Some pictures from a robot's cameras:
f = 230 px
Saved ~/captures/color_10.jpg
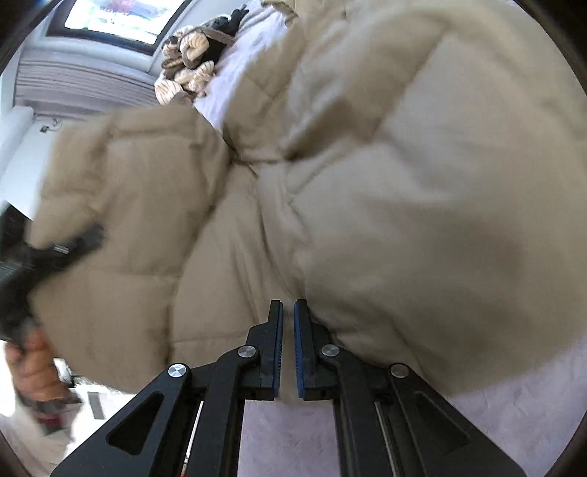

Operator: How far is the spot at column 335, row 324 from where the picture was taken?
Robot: About 98 mm
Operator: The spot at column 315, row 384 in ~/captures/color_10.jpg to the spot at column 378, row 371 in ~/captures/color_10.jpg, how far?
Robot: About 24 mm
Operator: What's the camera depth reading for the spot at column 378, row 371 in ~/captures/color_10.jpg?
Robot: About 68 mm
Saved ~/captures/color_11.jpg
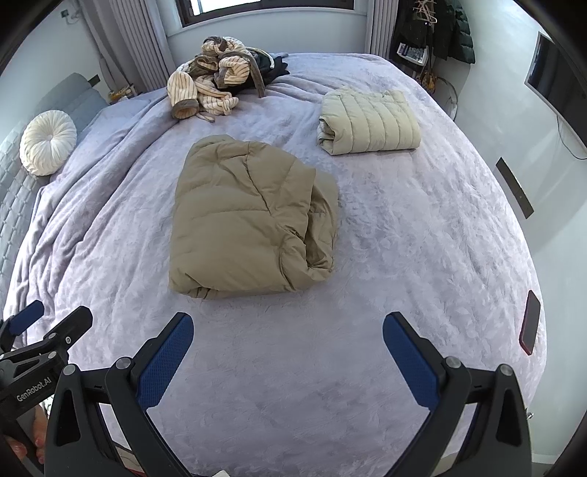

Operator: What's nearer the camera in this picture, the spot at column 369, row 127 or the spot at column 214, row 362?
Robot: The spot at column 214, row 362
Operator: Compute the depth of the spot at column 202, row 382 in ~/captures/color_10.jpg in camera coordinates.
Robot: About 66 mm
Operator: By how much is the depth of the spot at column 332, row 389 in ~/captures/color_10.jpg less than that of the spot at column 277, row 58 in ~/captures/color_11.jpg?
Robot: 760 mm
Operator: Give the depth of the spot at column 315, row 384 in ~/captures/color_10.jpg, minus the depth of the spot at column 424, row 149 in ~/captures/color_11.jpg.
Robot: -470 mm
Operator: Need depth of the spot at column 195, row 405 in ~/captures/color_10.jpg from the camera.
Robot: About 64 mm
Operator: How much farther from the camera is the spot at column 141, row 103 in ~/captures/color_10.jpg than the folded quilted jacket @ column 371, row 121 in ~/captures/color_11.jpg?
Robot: 838 mm
